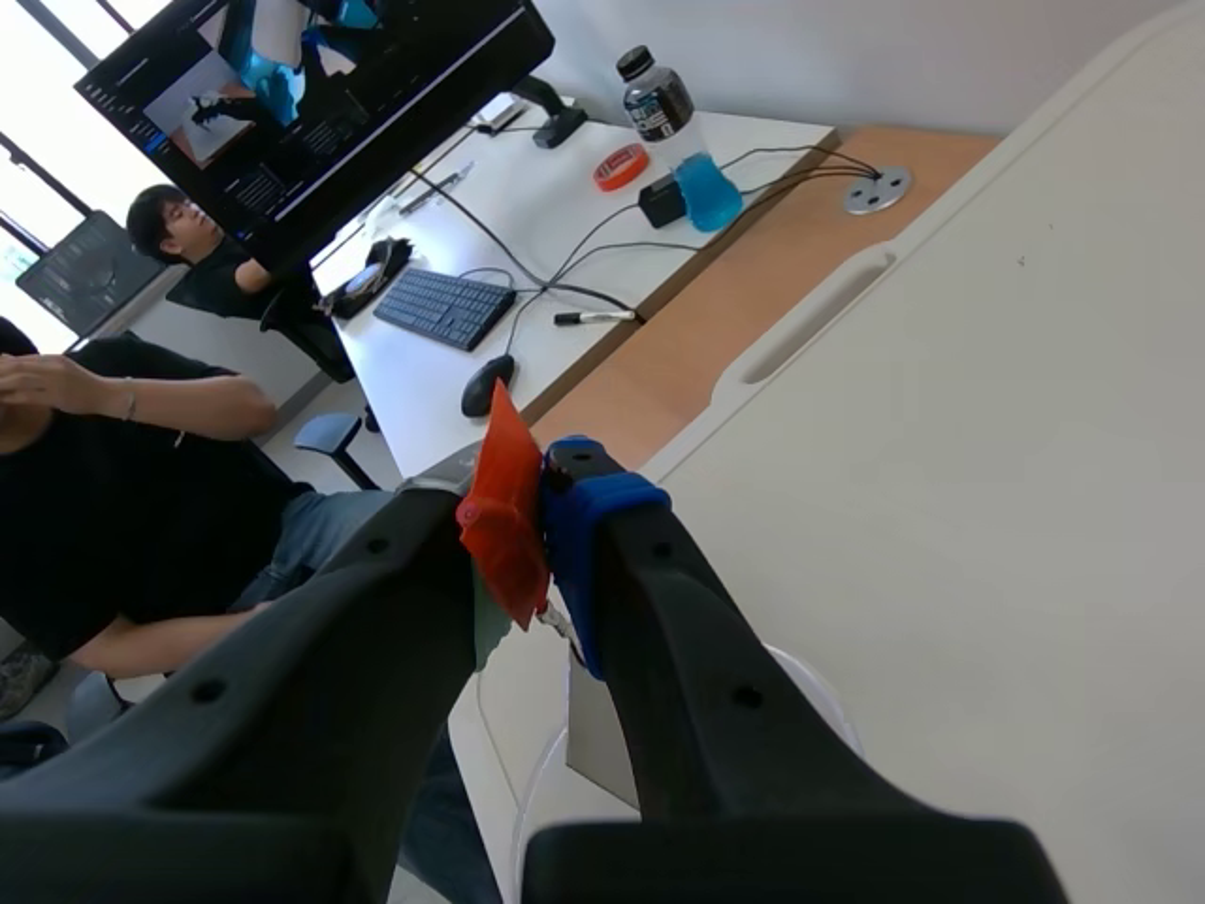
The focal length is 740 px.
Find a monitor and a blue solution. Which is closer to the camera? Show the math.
Monitor: pixel (283, 112), depth ≈ 109.4 cm
Blue solution: pixel (712, 198), depth ≈ 88.8 cm
Depths: 88.8 < 109.4
Answer: blue solution
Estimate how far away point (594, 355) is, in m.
0.883
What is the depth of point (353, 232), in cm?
175.7
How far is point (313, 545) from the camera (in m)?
1.214
